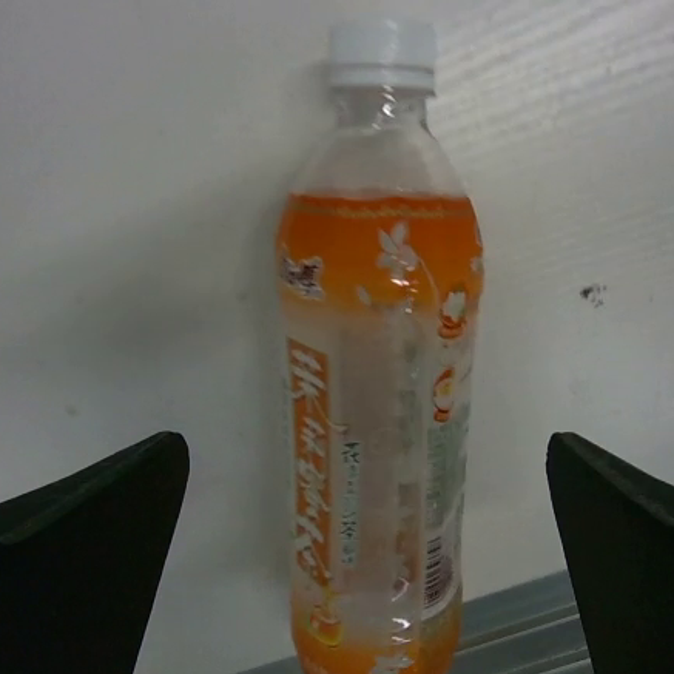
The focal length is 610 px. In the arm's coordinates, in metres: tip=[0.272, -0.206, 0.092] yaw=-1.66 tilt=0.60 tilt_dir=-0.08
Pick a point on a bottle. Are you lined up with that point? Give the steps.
Bottle: pixel (377, 448)
Spot straight below the gripper: (369, 402)
Offset right in the picture ≈ 0.002 m
Offset up in the picture ≈ -0.015 m
Picture right, in the arm's axes = (cos(yaw), sin(yaw)) = (cos(-1.66), sin(-1.66)) = (-0.089, -0.996)
Picture up, in the arm's axes = (-sin(yaw), cos(yaw)) = (0.996, -0.089)
Move = offset right × picture right + offset up × picture up = 0.002 × (-0.089, -0.996) + (-0.015) × (0.996, -0.089) = (-0.015, -0.001) m
New position = tip + move = (0.272, -0.206) + (-0.015, -0.001) = (0.257, -0.207) m
Distance to move = √((-0.015)² + (-0.001)²) = 0.015 m
Lined up (within 0.02 m)? 0.015 < 0.02, so yes
